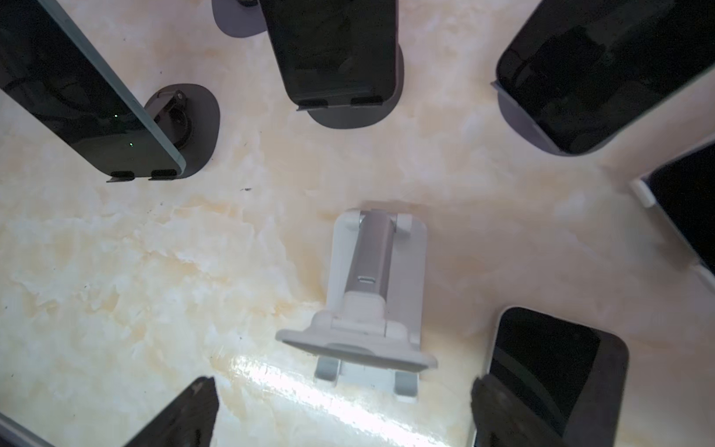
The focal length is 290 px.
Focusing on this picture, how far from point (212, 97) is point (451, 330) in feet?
0.858

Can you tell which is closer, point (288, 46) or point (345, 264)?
point (288, 46)

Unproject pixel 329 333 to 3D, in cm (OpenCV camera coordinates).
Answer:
(-1.2, 4.4, 12.6)

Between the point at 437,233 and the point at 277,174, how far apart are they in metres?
0.130

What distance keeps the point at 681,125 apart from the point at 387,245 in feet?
0.669

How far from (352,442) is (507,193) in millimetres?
190

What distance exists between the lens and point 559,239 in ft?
0.655

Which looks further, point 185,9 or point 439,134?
point 185,9

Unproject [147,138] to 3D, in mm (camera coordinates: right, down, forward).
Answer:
(-136, -51, 183)

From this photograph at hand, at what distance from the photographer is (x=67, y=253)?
250mm

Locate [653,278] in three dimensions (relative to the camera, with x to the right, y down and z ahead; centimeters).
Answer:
(18.1, 3.1, 19.0)

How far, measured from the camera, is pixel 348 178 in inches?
8.85

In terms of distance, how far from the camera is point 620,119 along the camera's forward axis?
14.8 cm

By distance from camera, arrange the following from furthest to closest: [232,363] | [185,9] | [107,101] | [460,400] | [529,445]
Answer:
[185,9] > [232,363] > [460,400] > [107,101] > [529,445]

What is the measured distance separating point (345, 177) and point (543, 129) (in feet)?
0.419

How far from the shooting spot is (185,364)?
0.219m

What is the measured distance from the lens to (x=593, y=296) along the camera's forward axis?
0.192 metres

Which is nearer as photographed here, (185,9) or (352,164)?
(352,164)

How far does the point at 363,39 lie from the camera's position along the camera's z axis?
0.526 ft

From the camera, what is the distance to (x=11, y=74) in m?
0.147

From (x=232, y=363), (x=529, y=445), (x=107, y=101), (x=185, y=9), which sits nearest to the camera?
(x=529, y=445)

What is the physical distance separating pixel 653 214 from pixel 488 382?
18.8cm

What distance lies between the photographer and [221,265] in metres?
0.227
